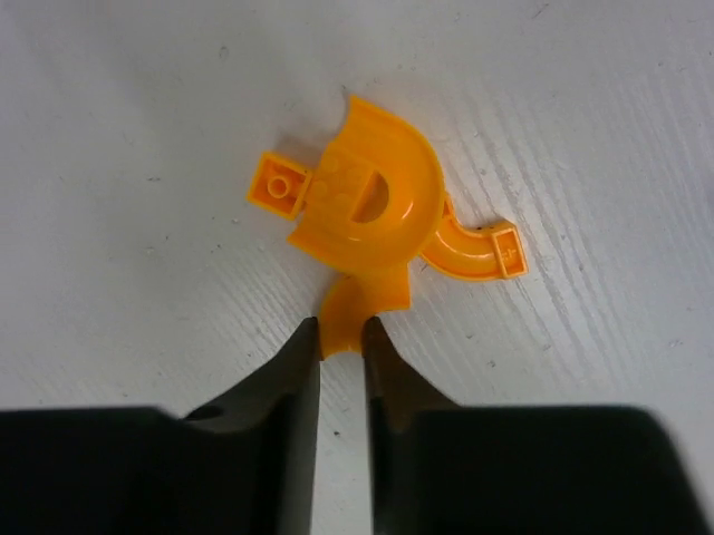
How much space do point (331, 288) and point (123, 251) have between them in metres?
0.07

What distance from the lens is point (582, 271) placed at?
14.1 centimetres

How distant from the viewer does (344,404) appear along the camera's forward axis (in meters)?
0.16

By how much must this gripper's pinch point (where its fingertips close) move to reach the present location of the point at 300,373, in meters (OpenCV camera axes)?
(-0.007, 0.003, -0.053)

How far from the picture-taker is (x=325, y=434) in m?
0.16

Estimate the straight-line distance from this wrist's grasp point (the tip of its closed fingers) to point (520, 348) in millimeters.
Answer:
60

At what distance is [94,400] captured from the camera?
0.542ft

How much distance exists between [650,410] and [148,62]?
0.20m

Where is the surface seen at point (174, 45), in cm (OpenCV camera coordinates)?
(-5.4, -6.6, 12.8)

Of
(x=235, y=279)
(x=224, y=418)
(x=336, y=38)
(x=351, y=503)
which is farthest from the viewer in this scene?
(x=351, y=503)

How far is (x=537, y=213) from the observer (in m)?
0.14

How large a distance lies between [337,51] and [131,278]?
0.10m

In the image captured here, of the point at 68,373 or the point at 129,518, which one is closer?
the point at 129,518

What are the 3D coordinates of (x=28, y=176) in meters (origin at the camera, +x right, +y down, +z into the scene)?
(-0.108, -0.031, 0.142)

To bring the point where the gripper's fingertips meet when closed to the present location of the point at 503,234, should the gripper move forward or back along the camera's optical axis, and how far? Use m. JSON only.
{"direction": "back", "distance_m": 0.019}

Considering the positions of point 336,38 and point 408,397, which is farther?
point 336,38

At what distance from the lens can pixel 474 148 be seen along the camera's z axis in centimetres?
13.2

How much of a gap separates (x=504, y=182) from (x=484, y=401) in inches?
3.02

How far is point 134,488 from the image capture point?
0.03 metres

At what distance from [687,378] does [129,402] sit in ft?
0.66

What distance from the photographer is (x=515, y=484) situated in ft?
0.10

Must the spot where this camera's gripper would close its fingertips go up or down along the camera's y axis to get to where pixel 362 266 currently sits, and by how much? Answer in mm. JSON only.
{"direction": "up", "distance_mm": 20}

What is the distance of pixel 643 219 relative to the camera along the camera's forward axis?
0.14 metres

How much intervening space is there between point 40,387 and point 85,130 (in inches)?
3.89

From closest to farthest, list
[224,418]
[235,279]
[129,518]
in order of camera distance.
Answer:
1. [129,518]
2. [224,418]
3. [235,279]

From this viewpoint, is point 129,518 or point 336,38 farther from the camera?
point 336,38

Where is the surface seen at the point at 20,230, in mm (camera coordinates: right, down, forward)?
(-114, -14, 147)
